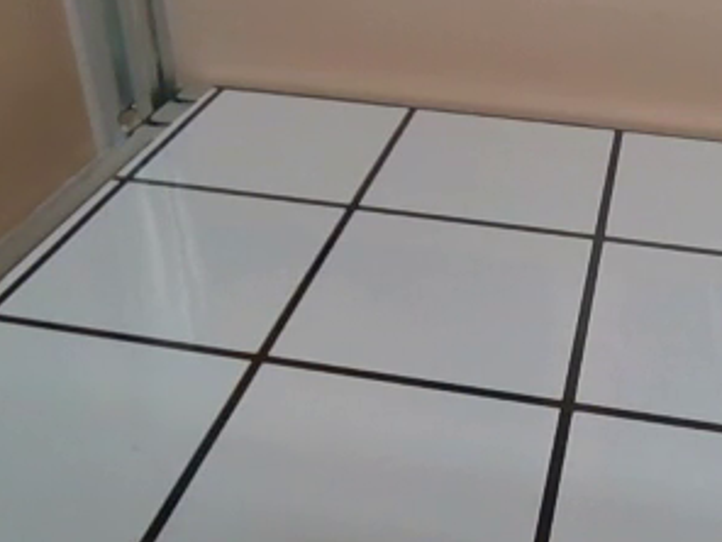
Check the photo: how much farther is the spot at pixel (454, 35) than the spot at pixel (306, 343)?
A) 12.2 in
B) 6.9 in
B)
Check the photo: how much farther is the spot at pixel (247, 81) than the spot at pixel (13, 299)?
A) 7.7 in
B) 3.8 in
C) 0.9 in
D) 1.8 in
A)
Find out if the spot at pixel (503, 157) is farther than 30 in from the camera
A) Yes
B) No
B)
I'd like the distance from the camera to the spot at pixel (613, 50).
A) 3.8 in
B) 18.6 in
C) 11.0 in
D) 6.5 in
B)
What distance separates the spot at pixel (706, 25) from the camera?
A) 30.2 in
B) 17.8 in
B)
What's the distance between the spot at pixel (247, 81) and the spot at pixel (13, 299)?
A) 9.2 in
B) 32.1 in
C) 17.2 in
A)
